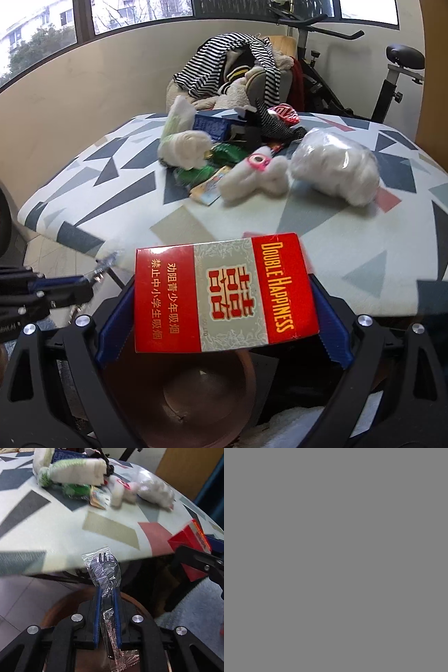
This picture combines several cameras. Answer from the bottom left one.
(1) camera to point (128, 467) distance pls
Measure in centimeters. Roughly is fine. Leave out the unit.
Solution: 53
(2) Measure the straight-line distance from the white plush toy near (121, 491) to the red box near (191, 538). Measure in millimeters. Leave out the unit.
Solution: 156
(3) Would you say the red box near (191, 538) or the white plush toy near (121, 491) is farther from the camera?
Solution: white plush toy
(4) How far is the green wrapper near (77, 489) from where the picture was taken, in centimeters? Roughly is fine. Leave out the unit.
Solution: 22
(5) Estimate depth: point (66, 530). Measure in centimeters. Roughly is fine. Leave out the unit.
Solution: 18
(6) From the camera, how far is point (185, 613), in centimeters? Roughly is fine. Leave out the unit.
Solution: 28
